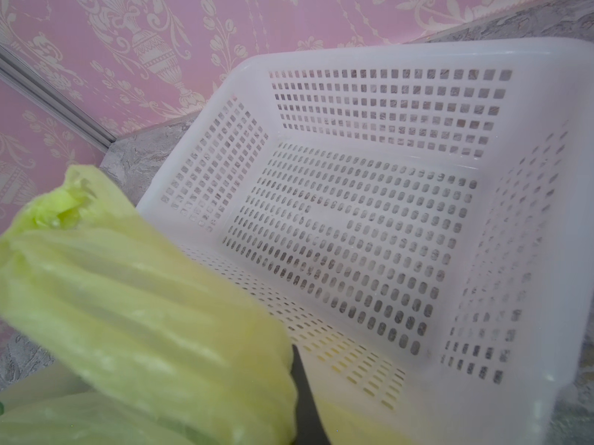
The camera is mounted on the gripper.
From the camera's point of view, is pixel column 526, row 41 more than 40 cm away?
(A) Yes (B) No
(B) No
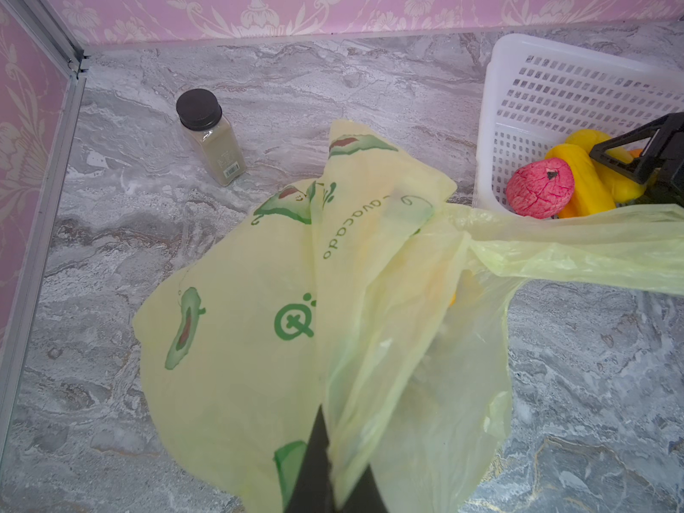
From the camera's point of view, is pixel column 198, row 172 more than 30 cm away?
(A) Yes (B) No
(A) Yes
